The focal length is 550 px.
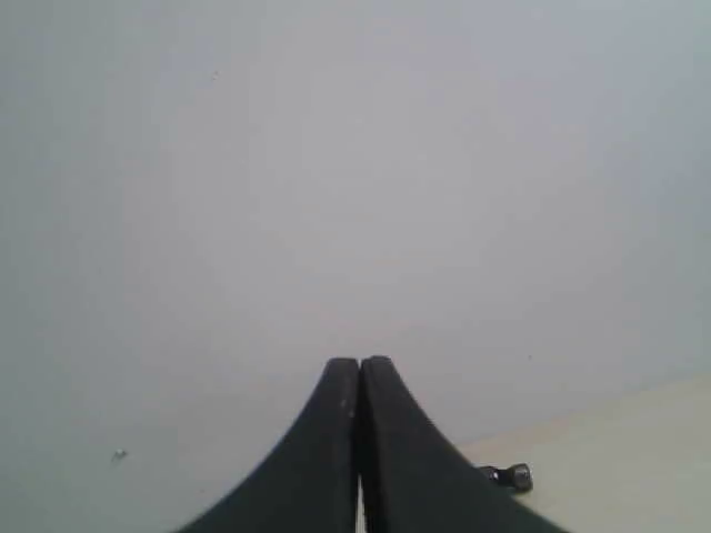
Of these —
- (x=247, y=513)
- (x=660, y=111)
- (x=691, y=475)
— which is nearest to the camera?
(x=247, y=513)

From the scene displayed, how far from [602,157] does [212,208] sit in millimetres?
464

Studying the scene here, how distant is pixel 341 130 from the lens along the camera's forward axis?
2.125 feet

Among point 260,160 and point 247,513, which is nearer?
point 247,513

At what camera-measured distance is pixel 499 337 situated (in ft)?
2.211

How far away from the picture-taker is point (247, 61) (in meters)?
0.642

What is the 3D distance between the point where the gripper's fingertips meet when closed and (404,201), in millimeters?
547

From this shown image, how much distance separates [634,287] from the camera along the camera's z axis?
652 mm

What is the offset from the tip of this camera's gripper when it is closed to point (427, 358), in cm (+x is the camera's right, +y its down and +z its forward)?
(9.0, 10.6, 56.5)

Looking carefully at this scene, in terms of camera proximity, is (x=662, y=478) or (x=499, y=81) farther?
(x=499, y=81)

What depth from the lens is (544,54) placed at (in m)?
0.617

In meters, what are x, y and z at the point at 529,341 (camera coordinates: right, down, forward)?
(0.215, 0.117, 0.672)

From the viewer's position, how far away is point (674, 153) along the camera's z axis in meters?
0.625

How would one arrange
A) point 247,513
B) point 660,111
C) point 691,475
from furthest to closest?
point 660,111
point 691,475
point 247,513

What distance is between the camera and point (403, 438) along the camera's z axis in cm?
8.3

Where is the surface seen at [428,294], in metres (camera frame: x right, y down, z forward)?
(0.092, 0.060, 0.673)

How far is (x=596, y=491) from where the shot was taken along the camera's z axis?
0.519 m

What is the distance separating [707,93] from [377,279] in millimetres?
424

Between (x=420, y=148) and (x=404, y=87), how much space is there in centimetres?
7.2

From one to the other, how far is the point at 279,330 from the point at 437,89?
0.352 meters

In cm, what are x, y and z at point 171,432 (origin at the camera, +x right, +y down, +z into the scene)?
(-24.2, 24.8, 73.2)

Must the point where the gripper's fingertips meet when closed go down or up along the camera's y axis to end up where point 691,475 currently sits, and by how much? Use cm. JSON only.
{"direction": "down", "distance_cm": 17.2}

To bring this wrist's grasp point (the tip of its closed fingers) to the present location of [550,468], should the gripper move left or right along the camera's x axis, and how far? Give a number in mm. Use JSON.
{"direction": "right", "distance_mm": 205}

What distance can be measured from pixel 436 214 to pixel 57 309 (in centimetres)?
49.8

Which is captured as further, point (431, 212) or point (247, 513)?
point (431, 212)

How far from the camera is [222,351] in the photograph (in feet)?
2.331

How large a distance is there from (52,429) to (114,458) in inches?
3.57
